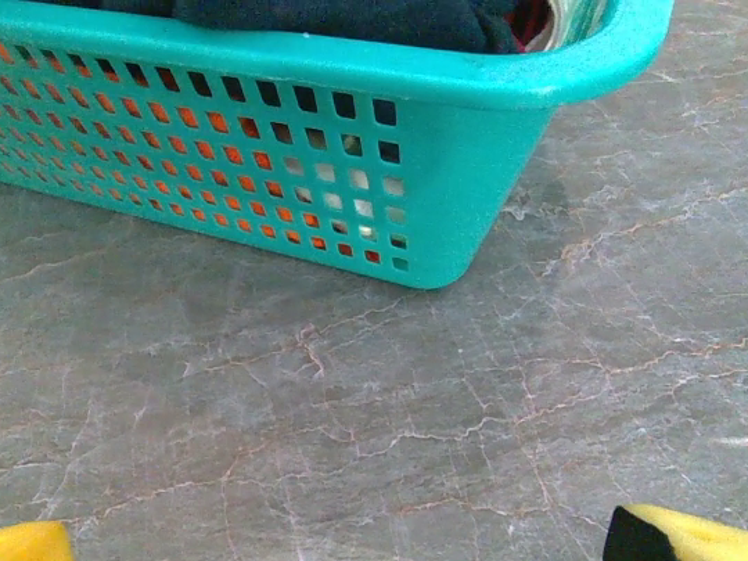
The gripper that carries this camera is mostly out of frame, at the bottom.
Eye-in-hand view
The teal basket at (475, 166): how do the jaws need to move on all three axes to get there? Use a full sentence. The move that takes the tool tip to the teal basket at (475, 166), in its own frame, is 0.035 m right, 0.050 m up and 0.076 m forward.
